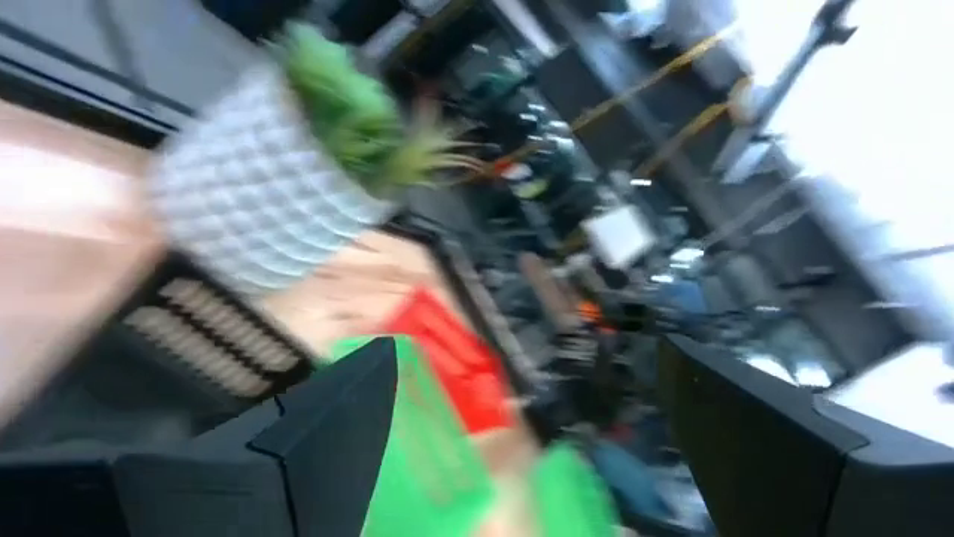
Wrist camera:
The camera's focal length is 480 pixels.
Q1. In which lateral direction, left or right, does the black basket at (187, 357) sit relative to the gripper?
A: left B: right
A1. A

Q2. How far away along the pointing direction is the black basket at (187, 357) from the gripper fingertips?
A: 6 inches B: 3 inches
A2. A

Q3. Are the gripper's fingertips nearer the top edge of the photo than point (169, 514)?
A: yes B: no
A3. A

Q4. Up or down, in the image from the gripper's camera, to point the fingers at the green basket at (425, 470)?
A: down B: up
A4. A

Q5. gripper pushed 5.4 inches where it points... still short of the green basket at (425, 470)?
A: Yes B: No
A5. A

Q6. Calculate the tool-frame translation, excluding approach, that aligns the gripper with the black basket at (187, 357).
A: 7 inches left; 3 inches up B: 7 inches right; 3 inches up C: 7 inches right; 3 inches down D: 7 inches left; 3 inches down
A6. D

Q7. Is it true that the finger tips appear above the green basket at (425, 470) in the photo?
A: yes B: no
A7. A

